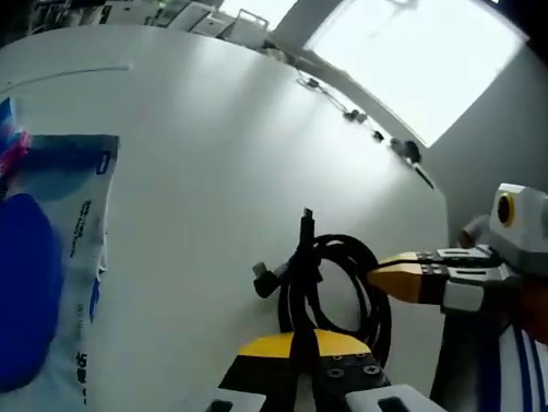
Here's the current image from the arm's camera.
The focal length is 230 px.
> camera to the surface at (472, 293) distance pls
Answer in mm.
Estimated at 108 millimetres.
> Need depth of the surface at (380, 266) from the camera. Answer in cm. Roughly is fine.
I'd estimate 17 centimetres.
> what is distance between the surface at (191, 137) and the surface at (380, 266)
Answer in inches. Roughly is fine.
They're about 8 inches apart.
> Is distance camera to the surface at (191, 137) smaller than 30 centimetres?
yep
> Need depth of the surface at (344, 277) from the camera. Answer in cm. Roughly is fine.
About 19 centimetres.
